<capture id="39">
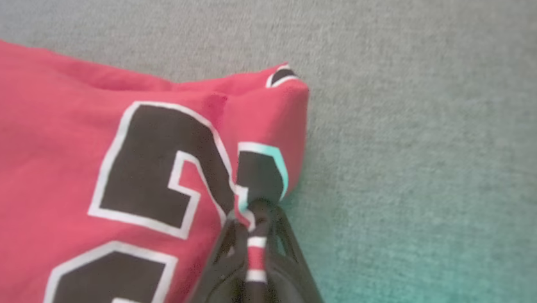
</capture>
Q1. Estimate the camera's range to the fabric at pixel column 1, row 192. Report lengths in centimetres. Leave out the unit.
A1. 9.0

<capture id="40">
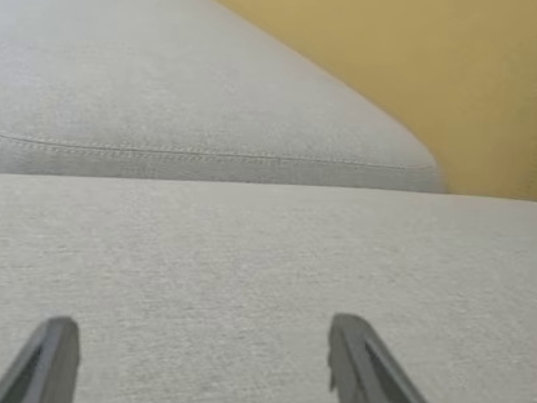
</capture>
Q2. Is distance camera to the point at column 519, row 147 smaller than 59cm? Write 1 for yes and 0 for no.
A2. 0

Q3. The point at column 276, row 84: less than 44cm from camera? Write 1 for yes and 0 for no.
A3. 0

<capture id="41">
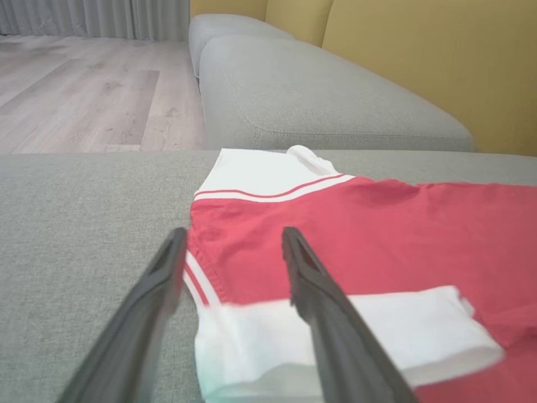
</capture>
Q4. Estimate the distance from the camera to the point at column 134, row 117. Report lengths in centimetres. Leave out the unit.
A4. 124.3

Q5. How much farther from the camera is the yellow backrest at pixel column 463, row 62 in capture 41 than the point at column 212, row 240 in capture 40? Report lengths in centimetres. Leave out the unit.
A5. 40.0

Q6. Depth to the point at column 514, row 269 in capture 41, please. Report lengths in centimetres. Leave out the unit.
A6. 21.7

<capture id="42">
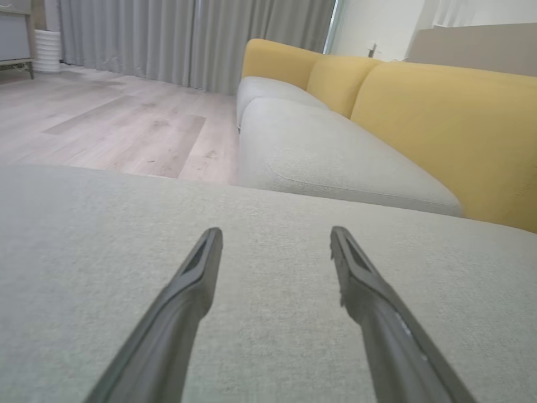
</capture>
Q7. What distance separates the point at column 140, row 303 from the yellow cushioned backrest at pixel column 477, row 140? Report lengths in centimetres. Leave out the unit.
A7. 89.6

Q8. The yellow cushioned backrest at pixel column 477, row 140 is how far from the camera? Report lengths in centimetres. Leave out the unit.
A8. 73.6

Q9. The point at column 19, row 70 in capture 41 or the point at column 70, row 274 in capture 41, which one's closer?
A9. point at column 70, row 274 in capture 41

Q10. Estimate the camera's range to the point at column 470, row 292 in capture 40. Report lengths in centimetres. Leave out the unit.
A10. 35.8

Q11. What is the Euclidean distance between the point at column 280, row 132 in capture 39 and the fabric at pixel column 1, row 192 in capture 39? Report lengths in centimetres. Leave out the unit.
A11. 8.7

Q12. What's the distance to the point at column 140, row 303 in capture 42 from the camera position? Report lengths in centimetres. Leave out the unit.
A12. 19.9

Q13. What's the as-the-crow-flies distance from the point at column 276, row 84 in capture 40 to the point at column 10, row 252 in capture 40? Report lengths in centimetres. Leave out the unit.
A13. 51.6

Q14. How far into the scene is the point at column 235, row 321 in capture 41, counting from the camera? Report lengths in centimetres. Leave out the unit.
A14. 14.4

